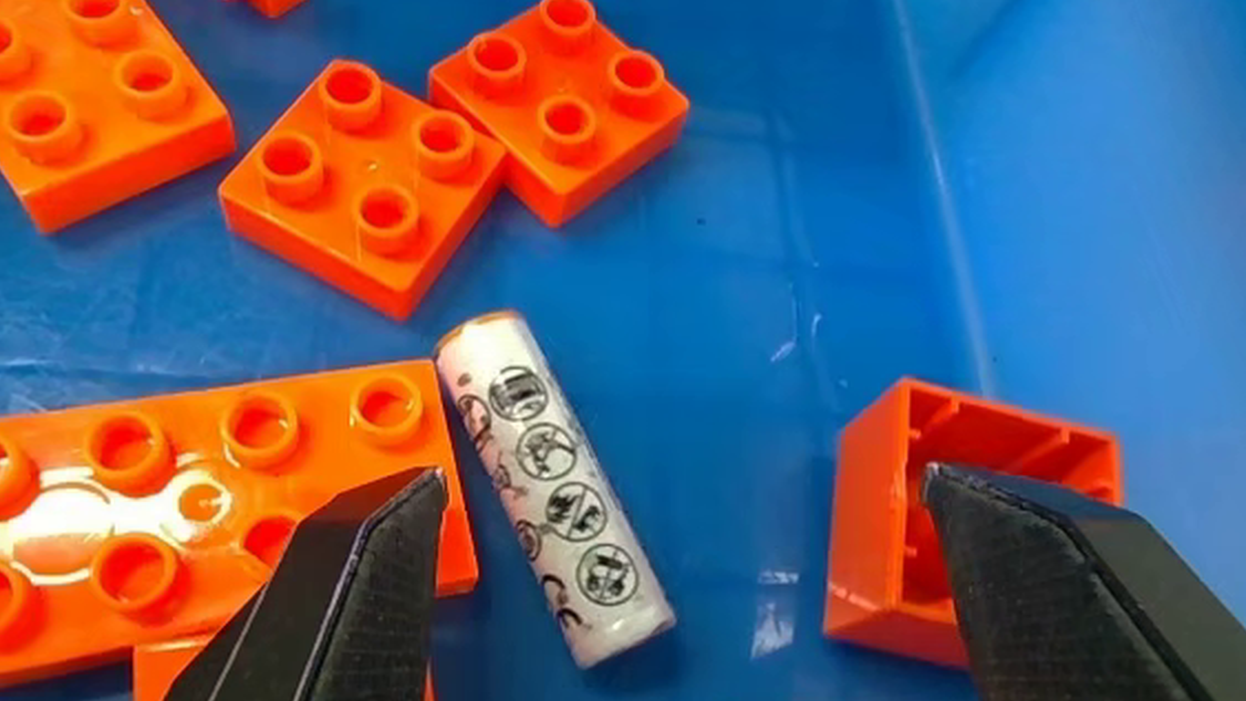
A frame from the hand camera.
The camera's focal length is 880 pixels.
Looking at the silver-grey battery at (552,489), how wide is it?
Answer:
I'd estimate 0.6 in.
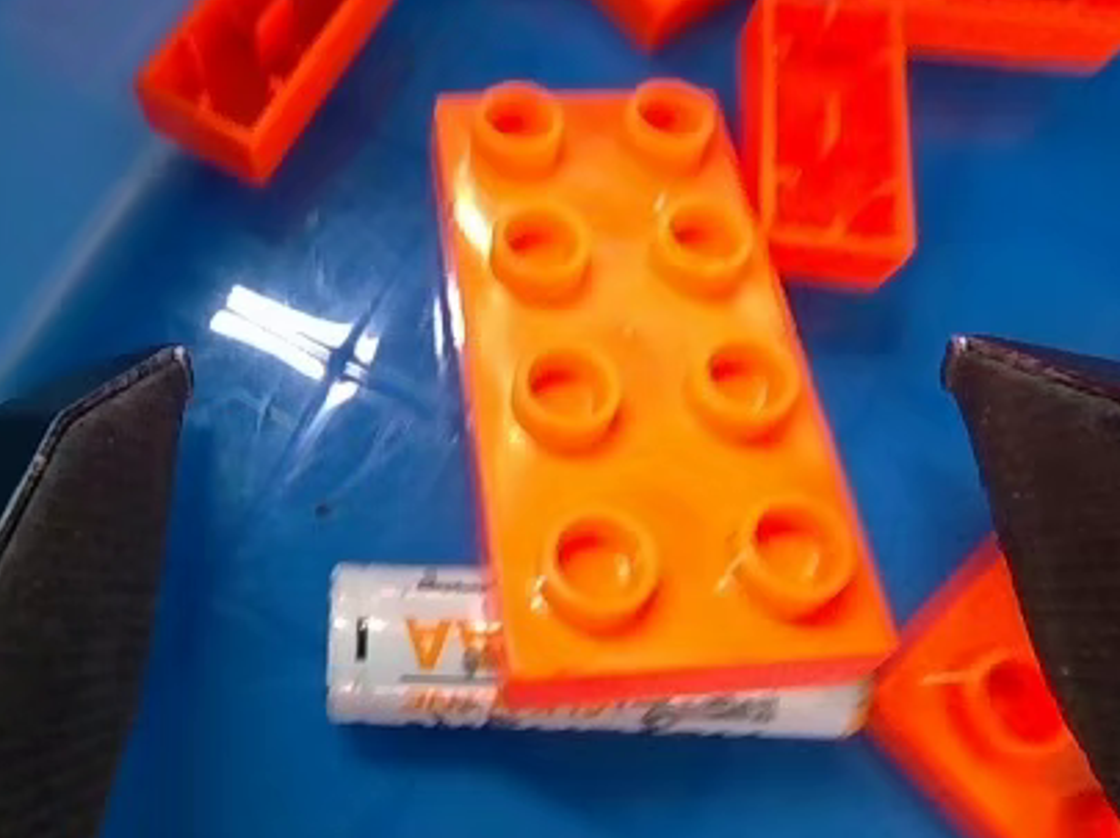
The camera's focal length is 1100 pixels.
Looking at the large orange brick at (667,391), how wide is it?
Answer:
I'd estimate 1.2 in.
